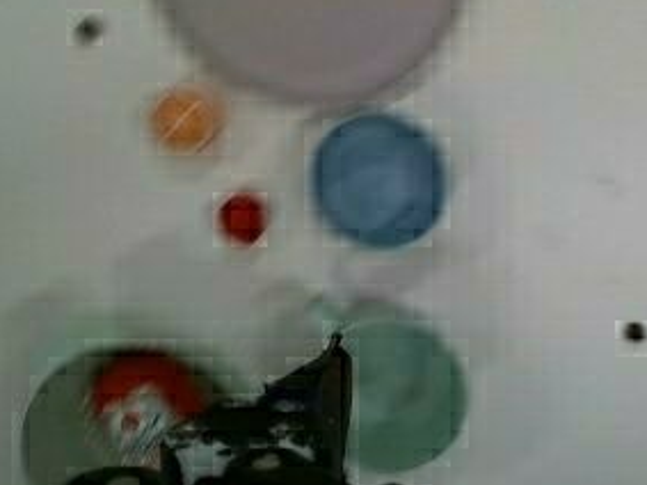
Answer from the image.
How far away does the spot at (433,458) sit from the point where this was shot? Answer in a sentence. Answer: From the lens, the spot at (433,458) is about 54.4 cm away.
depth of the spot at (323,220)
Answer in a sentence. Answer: The camera's distance to the spot at (323,220) comes out to 56.9 cm.
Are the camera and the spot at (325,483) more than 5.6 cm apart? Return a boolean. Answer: True
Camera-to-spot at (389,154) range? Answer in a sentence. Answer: From the lens, the spot at (389,154) is about 56.6 cm away.
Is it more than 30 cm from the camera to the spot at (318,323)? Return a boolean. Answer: True
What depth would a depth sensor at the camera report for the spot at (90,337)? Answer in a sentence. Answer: Measured from the camera, the spot at (90,337) is 58.0 cm away.
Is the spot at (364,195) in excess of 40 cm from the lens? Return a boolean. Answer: True
